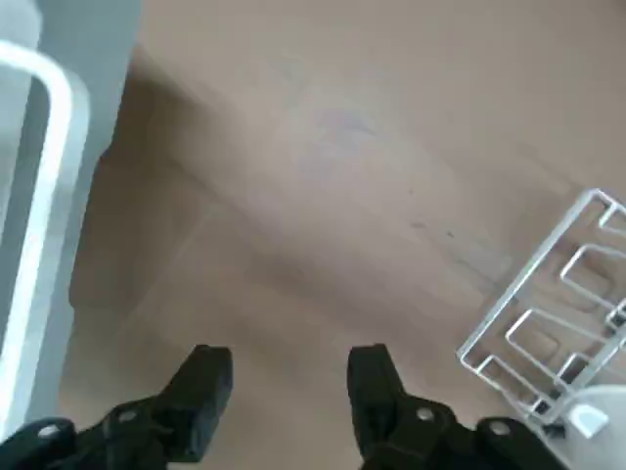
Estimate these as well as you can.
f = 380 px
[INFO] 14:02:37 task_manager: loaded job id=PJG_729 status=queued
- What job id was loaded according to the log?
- PJG_729
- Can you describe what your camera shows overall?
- I'm looking at a mostly bare, brownish surface with soft shadows on it. Part of a pale grey and white object runs along the left edge, and a white wire frame with a white object beside it sits at the lower right. My black gripper reaches in from the bottom.
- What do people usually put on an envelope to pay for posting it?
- A postage stamp
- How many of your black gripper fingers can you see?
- Two fingers
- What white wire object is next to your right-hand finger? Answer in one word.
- Rack
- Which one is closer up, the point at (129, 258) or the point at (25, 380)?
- Pretty sure it's the point at (25, 380).
